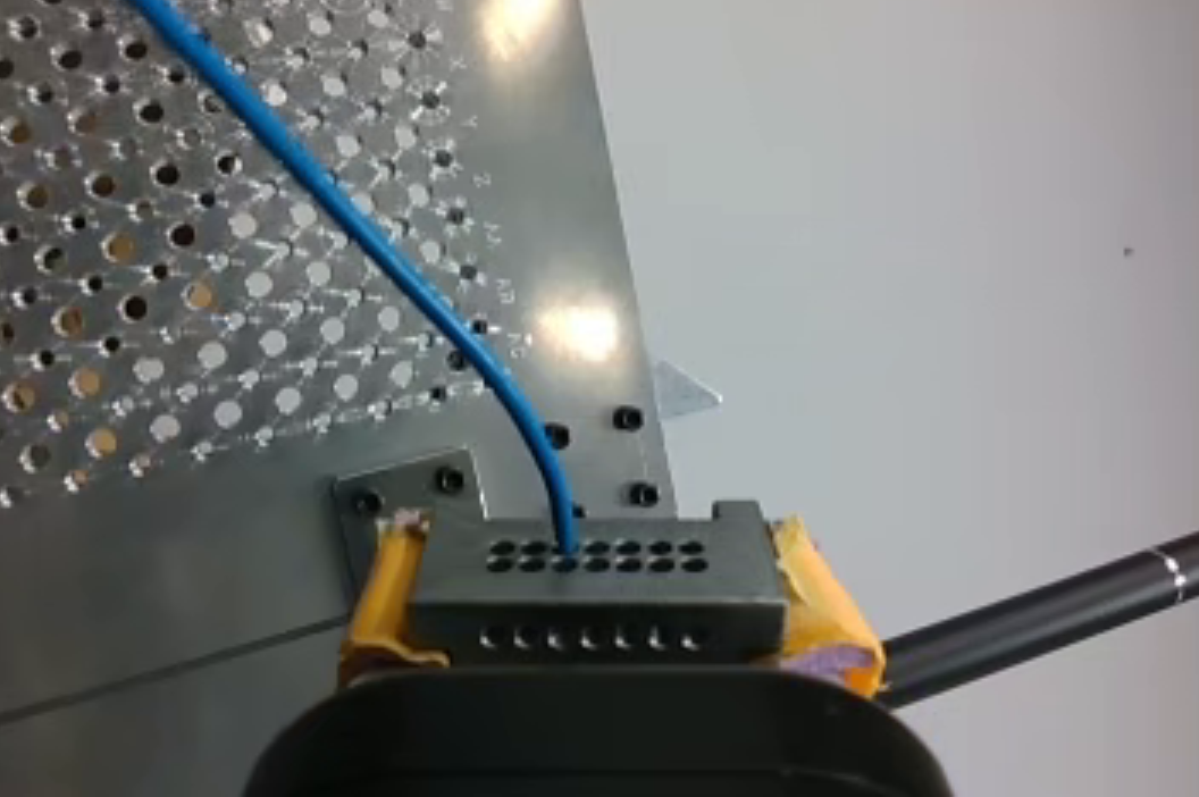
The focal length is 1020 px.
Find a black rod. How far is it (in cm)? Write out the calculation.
Position in the image: (1061, 614)
Endpoints: (1077, 575), (1098, 633)
Apparent size = sqrt((1098 - 1077)^2 + (633 - 575)^2) = 62 px
True size ≈ 2.8 cm
Distance = focal length * true size / apparent size = 1020 * 2.8 / 62 = 46.1 cm
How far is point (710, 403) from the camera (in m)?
0.417
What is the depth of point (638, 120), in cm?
40.2
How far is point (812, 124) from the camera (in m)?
0.425
